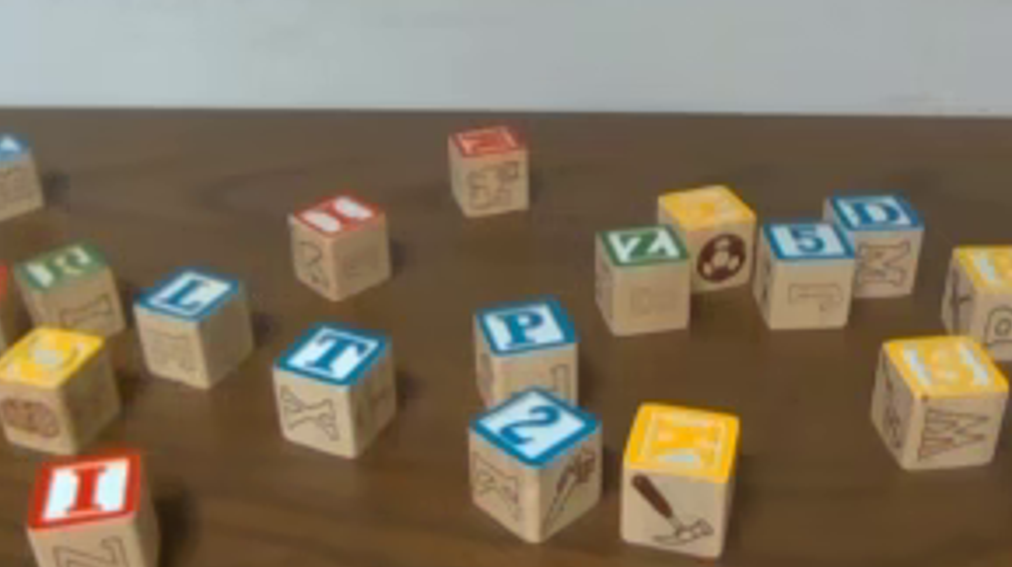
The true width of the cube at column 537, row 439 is 39mm.
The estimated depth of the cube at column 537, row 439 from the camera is 334mm.
